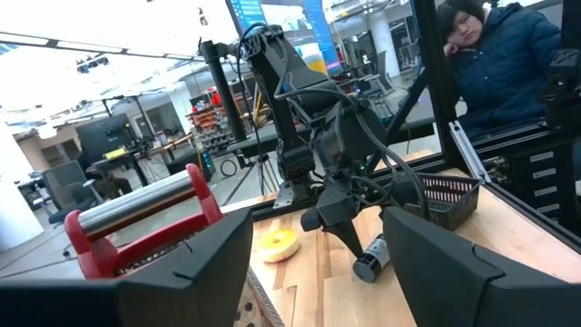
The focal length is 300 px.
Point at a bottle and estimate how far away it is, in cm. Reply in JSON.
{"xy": [372, 259], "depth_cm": 42.4}
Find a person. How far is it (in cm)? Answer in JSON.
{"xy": [495, 54], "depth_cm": 120.7}
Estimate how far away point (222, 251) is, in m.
0.07
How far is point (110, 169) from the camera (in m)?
3.91
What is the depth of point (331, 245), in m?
0.54
